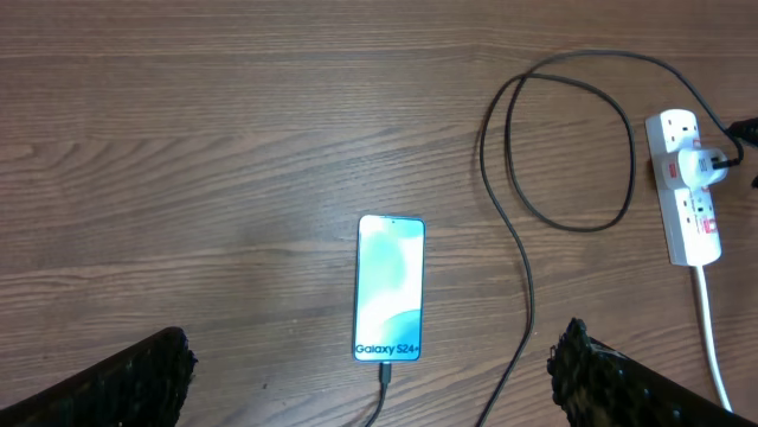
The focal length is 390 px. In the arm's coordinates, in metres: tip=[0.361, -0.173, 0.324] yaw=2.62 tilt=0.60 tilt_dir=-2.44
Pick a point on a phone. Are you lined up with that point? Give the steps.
Phone: at (391, 235)
Going straight down, the gripper lands at: (308, 276)
Offset right in the image ≈ 0.090 m
Offset up in the image ≈ 0.046 m
Image right, in the arm's axes = (cos(yaw), sin(yaw)) = (cos(2.62), sin(2.62)) = (-0.867, 0.498)
Image up, in the arm's axes = (-sin(yaw), cos(yaw)) = (-0.498, -0.867)
Move = offset right × image right + offset up × image up = 0.090 × (-0.867, 0.498) + 0.046 × (-0.498, -0.867) = (-0.101, 0.005) m
Target = tip + move = (0.361, -0.173) + (-0.101, 0.005) = (0.260, -0.168) m
Distance to move = √((-0.101)² + 0.005²) = 0.101 m
Lined up (within 0.02 m)? 0.101 ≥ 0.02, so no
